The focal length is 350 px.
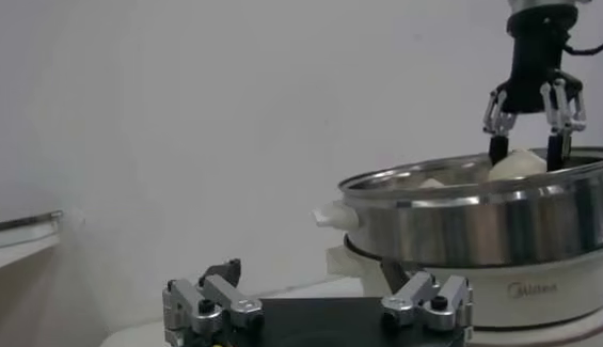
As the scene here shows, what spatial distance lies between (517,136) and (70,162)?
35.13 inches

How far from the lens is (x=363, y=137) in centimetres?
70.5

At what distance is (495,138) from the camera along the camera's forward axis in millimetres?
454

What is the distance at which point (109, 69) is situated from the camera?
622 millimetres

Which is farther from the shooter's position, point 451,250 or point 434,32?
point 434,32

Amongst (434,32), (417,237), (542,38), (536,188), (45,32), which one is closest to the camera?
(536,188)

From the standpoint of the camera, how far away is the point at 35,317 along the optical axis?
0.619 m

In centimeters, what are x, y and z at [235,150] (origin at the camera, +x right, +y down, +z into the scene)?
(-12.6, -4.4, 66.4)

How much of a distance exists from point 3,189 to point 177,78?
364 millimetres

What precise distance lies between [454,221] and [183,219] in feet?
1.658

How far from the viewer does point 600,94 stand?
0.783 metres

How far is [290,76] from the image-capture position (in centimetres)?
67.3

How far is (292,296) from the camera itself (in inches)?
26.51

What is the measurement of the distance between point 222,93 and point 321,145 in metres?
0.213

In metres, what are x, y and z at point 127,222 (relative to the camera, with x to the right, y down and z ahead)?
(-0.323, 0.091, 0.639)

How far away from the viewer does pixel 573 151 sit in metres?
0.415

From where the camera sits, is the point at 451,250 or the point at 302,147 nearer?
the point at 451,250

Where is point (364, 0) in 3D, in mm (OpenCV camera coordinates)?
(121, -333, 686)

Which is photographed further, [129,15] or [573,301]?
[129,15]

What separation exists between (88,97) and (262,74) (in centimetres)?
31.5

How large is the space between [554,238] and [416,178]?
259 millimetres

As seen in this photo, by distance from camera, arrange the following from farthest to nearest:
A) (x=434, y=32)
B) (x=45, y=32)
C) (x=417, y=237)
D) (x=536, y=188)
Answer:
(x=434, y=32), (x=45, y=32), (x=417, y=237), (x=536, y=188)

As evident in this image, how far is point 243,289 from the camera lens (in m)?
0.688
